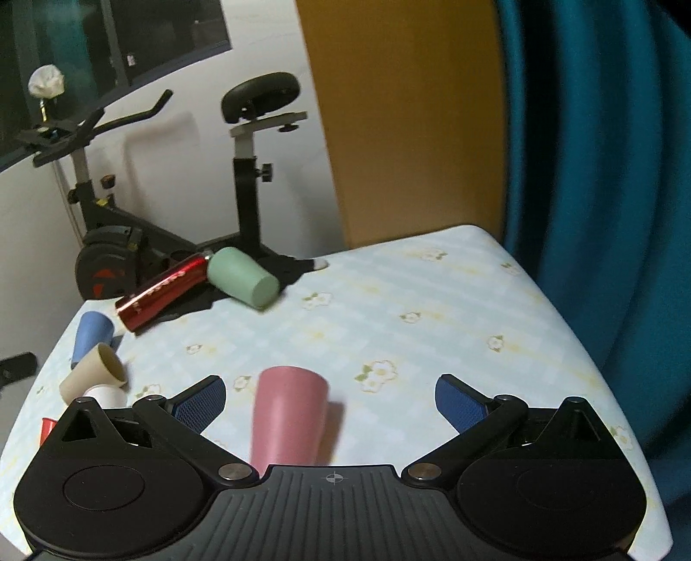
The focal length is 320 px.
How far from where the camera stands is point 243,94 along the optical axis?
1.894 feet

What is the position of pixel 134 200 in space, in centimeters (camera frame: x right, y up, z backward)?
(-82.5, 40.4, -107.3)

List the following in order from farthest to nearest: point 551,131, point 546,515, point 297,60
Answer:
1. point 297,60
2. point 551,131
3. point 546,515

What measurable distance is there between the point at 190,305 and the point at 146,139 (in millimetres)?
874

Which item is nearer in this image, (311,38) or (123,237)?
(311,38)

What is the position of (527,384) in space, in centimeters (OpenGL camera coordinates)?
(20.3, -9.0, -29.4)

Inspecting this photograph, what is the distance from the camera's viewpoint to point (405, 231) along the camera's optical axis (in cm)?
58.1

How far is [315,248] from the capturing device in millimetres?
1289

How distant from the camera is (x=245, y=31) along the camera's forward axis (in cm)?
73.7

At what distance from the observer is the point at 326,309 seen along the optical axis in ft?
1.477

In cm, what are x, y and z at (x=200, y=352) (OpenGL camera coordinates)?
(-19.3, -7.3, -42.0)

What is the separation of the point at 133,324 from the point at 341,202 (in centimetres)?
41.3

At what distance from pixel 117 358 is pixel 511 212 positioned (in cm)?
73.4

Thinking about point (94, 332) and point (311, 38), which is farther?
point (94, 332)

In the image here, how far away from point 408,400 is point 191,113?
111.7 cm

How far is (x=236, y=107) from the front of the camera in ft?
1.956

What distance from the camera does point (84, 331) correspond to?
406mm

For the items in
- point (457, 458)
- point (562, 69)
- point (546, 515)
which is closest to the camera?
point (546, 515)

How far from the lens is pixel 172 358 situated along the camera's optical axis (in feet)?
1.372

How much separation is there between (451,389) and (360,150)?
45.5cm

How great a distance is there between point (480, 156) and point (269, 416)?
52.0cm

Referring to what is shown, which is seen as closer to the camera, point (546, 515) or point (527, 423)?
point (546, 515)

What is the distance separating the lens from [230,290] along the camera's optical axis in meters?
0.473
